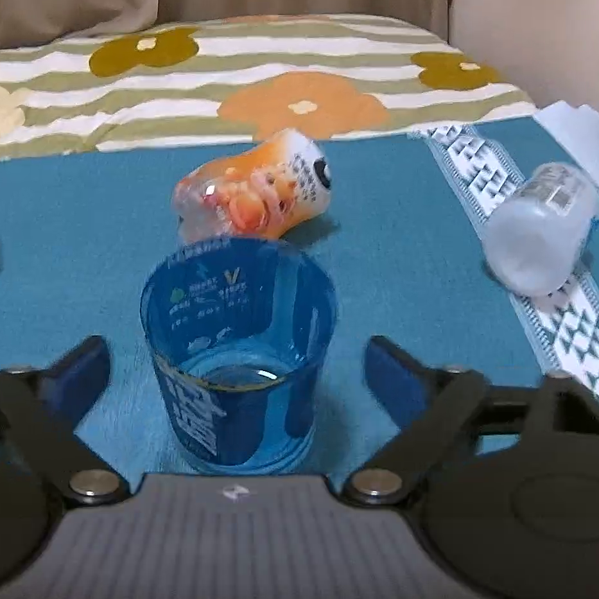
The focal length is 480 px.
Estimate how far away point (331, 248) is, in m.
0.292
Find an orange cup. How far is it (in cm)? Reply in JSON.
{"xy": [259, 197], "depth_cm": 25.2}
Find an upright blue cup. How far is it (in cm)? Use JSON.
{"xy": [240, 355], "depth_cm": 20.3}
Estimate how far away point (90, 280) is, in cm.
28.5
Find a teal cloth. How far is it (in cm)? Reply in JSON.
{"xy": [73, 219], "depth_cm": 33.3}
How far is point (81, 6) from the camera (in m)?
1.251
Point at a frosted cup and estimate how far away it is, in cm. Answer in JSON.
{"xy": [541, 226], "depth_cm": 21.7}
